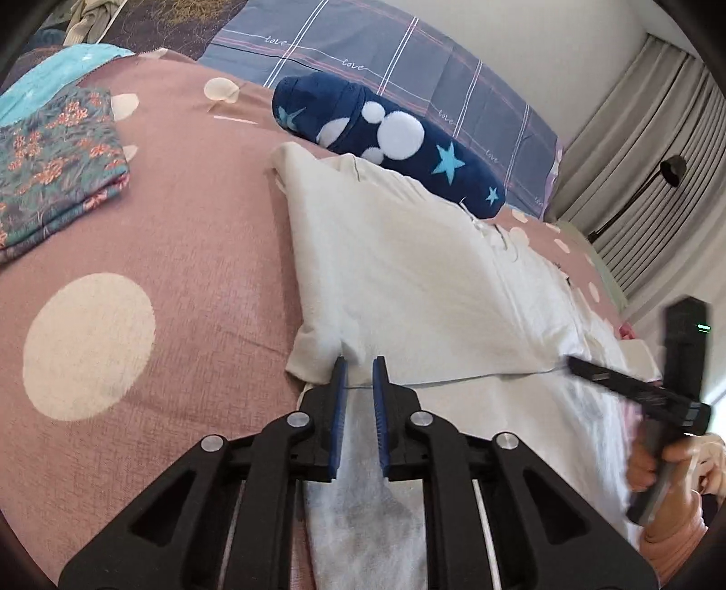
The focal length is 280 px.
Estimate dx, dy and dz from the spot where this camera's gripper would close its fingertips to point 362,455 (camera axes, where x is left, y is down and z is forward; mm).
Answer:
(-1, 25, -38)

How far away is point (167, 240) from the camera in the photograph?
117 millimetres

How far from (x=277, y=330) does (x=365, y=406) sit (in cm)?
5.0

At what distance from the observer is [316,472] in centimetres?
6.2

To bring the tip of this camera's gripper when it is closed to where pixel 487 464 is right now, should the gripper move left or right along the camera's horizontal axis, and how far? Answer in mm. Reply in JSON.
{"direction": "right", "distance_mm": 35}

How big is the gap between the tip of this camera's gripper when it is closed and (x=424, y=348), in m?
0.040

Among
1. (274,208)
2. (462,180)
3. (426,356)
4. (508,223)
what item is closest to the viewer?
(426,356)

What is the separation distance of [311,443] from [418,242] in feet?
0.560

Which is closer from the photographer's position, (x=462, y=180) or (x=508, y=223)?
(x=462, y=180)

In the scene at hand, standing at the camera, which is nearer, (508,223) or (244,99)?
(244,99)

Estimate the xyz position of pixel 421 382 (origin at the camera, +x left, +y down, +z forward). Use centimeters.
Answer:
(-3.1, 4.3, 13.3)

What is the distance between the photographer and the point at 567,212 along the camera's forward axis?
3.938 feet

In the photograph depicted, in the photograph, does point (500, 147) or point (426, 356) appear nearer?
point (426, 356)

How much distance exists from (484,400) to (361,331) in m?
0.086

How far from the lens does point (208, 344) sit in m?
0.097

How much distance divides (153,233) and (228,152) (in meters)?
0.119

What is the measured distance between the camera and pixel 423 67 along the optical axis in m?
0.687

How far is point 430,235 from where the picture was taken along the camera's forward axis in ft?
0.736

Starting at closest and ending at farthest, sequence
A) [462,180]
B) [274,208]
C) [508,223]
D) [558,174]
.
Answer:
[274,208] < [462,180] < [508,223] < [558,174]

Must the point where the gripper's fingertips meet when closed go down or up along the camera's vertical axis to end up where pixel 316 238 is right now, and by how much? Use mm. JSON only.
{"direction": "up", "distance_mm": 65}

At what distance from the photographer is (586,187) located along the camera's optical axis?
1.081m

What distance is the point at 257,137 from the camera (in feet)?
0.764

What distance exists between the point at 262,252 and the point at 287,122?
0.225m

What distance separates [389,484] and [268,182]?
200 millimetres

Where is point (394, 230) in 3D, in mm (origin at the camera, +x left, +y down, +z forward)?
(-25, -48, 202)

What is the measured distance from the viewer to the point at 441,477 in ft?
0.177

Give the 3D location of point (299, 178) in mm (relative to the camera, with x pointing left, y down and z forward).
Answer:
(39, -76, 168)
